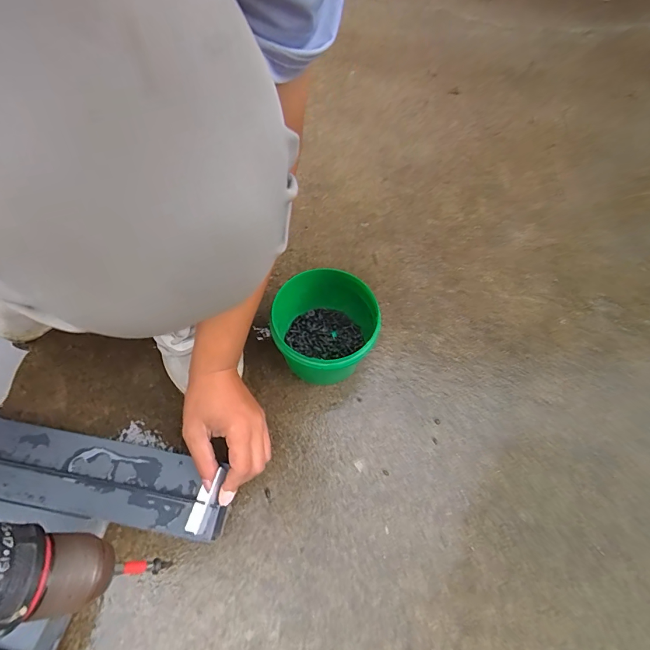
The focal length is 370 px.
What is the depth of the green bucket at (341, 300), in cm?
50.2
